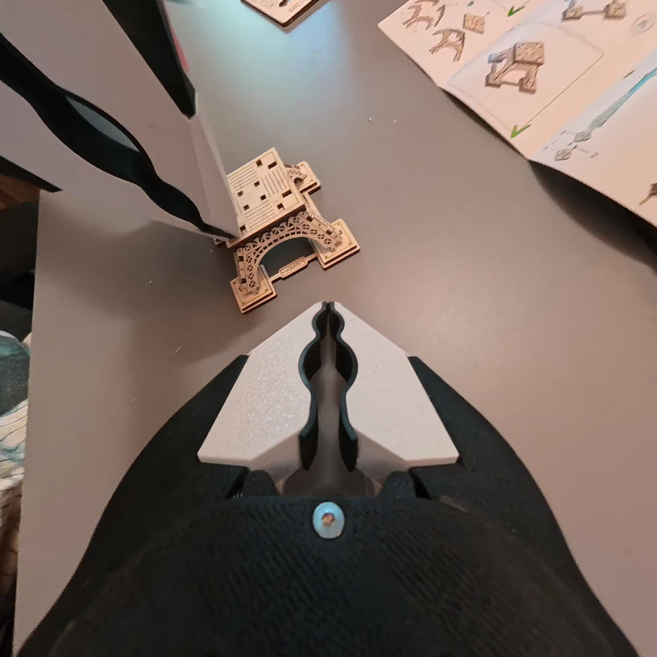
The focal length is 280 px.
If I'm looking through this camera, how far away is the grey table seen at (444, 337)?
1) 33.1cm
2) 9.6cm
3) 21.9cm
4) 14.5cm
4)
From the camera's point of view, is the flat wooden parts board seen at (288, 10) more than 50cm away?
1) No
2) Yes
1)
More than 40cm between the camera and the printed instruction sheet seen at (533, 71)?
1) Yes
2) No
2)
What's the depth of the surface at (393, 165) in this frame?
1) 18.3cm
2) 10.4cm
1)
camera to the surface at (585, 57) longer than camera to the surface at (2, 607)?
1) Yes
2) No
2)
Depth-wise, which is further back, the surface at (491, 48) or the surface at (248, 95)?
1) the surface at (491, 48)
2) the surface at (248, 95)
2)
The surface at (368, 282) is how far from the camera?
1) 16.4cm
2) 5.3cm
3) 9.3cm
1)
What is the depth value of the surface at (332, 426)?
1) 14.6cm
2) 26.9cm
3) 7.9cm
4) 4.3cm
1)
